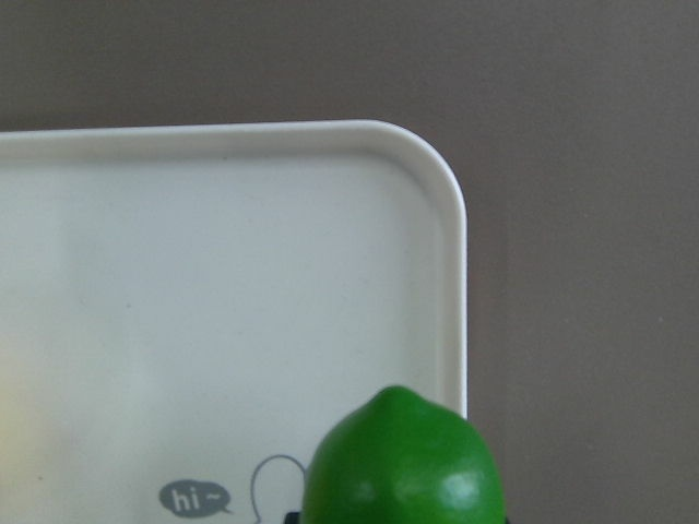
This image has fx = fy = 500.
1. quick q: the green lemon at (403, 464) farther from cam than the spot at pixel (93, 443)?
no
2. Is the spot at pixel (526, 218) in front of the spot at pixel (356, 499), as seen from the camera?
no
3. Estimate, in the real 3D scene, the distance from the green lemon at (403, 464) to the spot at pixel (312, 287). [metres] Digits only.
0.085
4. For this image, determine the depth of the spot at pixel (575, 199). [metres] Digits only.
0.177
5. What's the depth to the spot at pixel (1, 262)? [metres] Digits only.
0.192
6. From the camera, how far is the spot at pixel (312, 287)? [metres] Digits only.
0.185
